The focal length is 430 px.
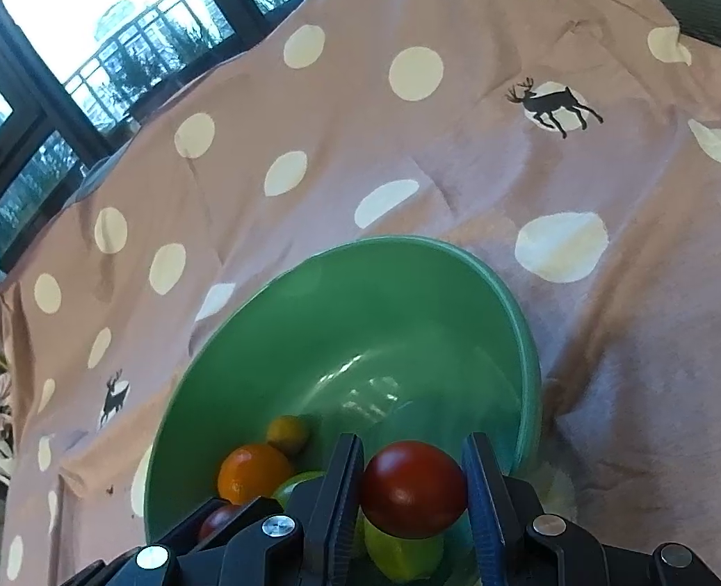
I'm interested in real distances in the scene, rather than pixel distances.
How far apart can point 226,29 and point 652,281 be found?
4.222 feet

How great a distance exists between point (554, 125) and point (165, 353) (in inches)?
18.12

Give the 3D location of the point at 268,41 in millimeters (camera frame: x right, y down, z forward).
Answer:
(-143, -368, 540)

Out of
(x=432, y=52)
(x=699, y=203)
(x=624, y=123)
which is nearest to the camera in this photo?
(x=699, y=203)

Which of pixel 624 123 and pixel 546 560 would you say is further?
pixel 624 123

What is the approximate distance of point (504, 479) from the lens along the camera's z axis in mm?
92

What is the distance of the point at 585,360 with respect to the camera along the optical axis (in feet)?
0.647

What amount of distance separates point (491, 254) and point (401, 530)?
21.9cm

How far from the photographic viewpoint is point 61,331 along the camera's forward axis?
622 mm

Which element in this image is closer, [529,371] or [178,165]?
[529,371]

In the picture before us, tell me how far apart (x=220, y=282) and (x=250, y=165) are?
0.596ft

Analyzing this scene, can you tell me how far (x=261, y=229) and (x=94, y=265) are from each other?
1.125 ft

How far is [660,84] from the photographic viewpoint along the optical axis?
32.4 cm

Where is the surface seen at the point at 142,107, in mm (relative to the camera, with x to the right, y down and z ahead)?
(-701, -594, 1141)

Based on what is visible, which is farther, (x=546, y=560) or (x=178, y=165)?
(x=178, y=165)

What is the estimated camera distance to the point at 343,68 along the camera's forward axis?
49.5cm

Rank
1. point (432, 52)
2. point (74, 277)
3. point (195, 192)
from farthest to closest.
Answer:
point (74, 277) → point (195, 192) → point (432, 52)

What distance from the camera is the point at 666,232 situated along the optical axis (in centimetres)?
22.0

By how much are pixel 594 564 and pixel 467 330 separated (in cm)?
15.6

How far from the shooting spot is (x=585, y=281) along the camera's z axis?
0.228 meters

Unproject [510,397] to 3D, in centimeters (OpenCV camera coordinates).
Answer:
(6.9, 4.8, 18.6)

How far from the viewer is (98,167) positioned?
0.660 metres

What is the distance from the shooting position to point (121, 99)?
109.5cm
